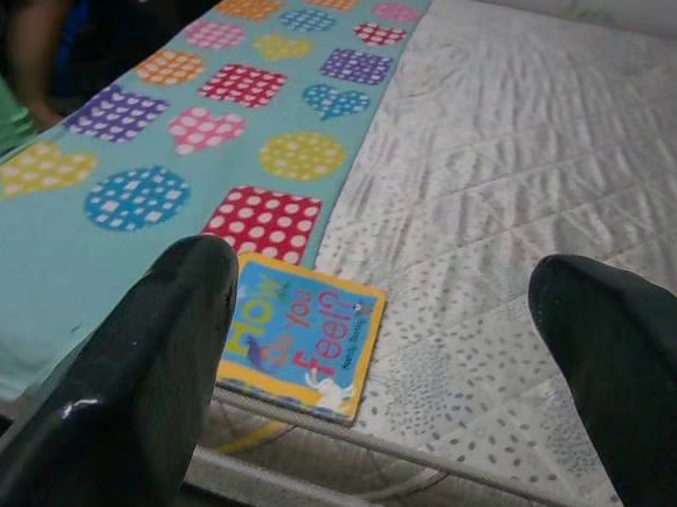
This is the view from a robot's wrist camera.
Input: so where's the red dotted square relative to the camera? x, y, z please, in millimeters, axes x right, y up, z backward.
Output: -126, 25, -637
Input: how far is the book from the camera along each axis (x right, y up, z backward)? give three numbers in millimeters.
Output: -55, -96, -517
